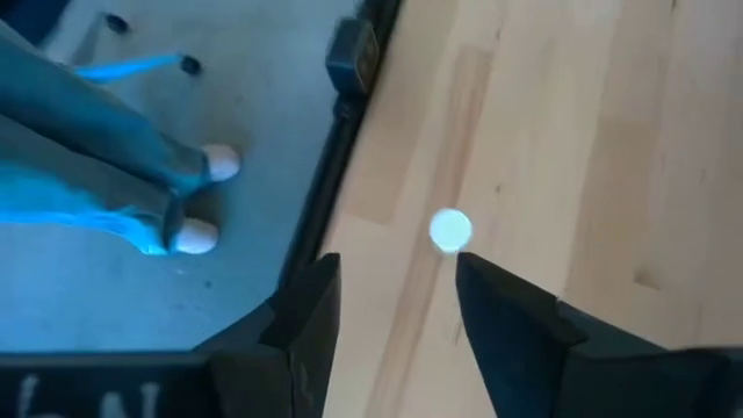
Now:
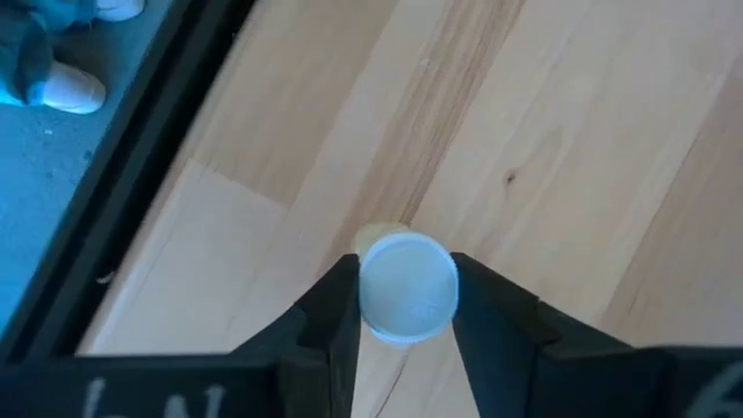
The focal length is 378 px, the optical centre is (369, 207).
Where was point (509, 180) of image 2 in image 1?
[497, 191]
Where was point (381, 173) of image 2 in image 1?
[433, 199]
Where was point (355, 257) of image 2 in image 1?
on the gripper
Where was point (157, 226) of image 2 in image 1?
[330, 248]
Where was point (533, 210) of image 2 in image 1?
[516, 200]
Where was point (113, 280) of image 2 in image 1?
hidden
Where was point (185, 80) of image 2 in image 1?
[334, 178]
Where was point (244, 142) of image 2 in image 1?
[364, 200]
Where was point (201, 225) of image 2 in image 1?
[351, 243]
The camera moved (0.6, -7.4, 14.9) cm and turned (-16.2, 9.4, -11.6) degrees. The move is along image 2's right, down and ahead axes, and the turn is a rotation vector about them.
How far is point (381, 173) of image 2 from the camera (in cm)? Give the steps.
Same point in image 1: (433, 199)
Lens distortion: small
With the camera's turn undone = (433, 199) rotated by (16.2, -9.4, 11.6) degrees = (383, 97)
Disparity in y = 97 - 173 = -76 px
Pixels from centre = 97 - 207 = -110 px
Depth = (focal length × move down - pixels from centre × move ahead) / disparity = (378 × (-7.4) - (-110) × 14.9) / (-76) = (-2797.2 - (-1639)) / (-76) = -1158.2 / (-76) = 15.2 cm
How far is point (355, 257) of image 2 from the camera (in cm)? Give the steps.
Same point in image 1: it moves with the camera, so can't triangulate
Estimated depth ≈ 10.4 cm
